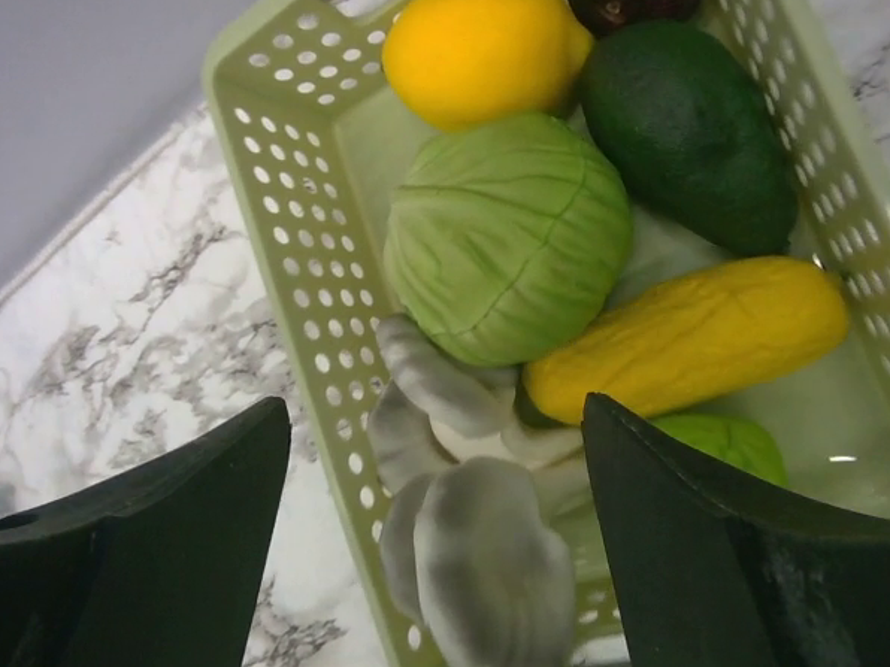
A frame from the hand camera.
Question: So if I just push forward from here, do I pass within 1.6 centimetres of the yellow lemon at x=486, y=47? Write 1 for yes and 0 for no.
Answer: 0

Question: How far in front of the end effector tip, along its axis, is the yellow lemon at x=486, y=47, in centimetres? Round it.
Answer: About 14 centimetres

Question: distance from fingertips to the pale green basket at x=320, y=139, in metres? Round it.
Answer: About 0.21 metres

